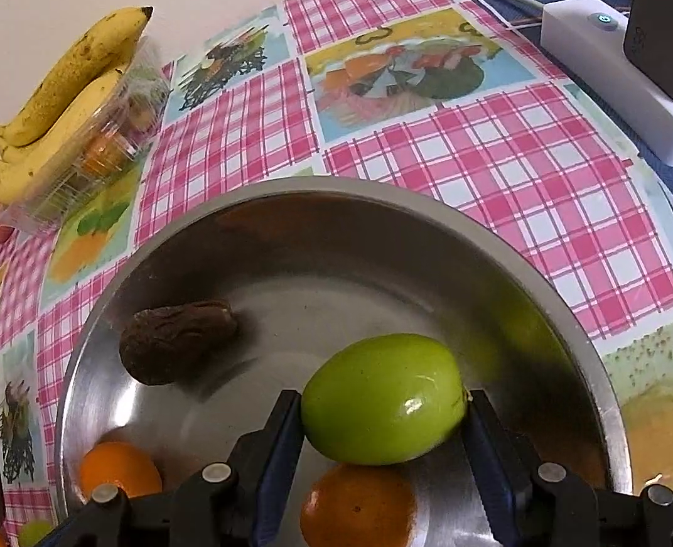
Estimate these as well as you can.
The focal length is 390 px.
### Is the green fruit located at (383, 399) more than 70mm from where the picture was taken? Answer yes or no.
yes

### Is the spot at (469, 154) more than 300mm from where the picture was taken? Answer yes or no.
no

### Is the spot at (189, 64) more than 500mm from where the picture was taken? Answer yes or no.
no

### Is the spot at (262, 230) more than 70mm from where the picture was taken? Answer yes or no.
yes

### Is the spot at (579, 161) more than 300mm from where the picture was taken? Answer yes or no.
no

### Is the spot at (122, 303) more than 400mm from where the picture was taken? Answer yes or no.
no

